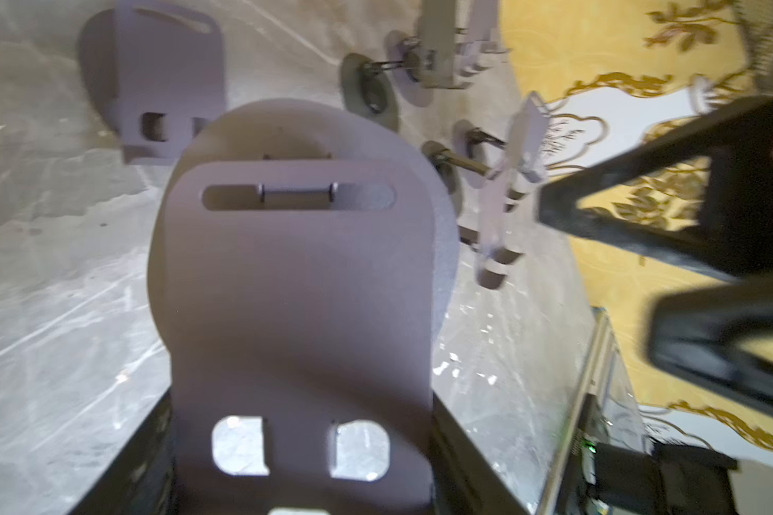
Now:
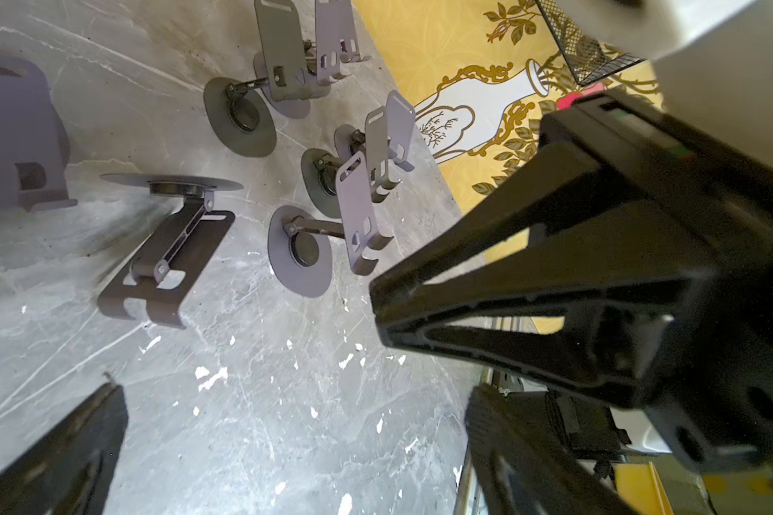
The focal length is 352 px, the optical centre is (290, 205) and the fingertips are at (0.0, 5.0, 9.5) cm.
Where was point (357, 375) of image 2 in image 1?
[449, 385]
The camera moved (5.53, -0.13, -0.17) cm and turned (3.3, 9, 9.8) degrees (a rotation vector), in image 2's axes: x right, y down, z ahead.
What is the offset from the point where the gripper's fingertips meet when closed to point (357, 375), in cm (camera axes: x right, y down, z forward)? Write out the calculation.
Match in image 1: (449, 385)
Lens distortion: small
With the camera's turn undone = (449, 385) rotated by (-3.3, -9, -9.8) degrees = (418, 375)
Parallax in x = 418 − 357 = 61 px
Pixels from centre = 418 − 290 = 128 px
Depth = (focal length × move right − pixels from centre × move ahead) / parallax = (352 × 5.53 − 128 × (-0.17)) / 61 = (1946.56 − (-21.76)) / 61 = 1968.32 / 61 = 32.3 cm
Right of the camera ≈ 6.2 cm
Down from the camera ≈ 14.6 cm
Offset = (right, down, depth) − fingertips = (6.2, 14.6, 32.3) − (0.0, 5.0, 9.5) = (6.2, 9.6, 22.8) cm
Would closing now pinch that exact spot? no
